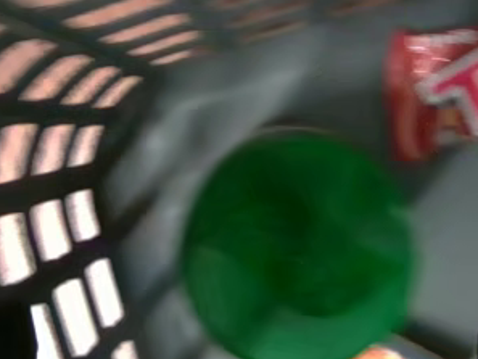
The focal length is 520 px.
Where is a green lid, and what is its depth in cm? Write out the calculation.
Position in the image: (298, 259)
Endpoints: (182, 251), (411, 251)
Apparent span = 411 - 182 = 229 px
Physical span ≈ 6.0 cm
Depth = focal length × physical span / apparent span = 520 × 6.0 / 229 = 13.6 cm
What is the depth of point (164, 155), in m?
0.224
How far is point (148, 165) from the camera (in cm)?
22.4
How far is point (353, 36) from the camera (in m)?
0.215
